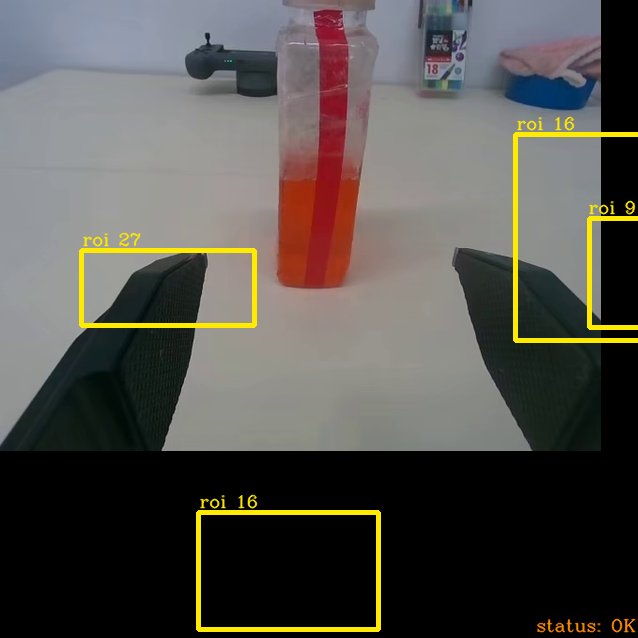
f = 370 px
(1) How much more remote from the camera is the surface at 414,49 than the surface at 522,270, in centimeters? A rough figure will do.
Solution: 56
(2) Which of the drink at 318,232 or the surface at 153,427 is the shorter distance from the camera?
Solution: surface at 153,427
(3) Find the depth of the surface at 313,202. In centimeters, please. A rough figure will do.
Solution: 19
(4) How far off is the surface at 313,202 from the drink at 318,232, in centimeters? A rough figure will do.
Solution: 2
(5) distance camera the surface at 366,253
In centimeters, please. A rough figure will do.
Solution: 24
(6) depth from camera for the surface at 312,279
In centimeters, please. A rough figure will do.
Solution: 21
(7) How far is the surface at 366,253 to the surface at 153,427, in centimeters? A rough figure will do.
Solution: 19
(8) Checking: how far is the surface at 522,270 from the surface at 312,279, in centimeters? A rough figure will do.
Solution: 14
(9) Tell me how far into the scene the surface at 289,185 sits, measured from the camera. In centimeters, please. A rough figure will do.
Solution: 19
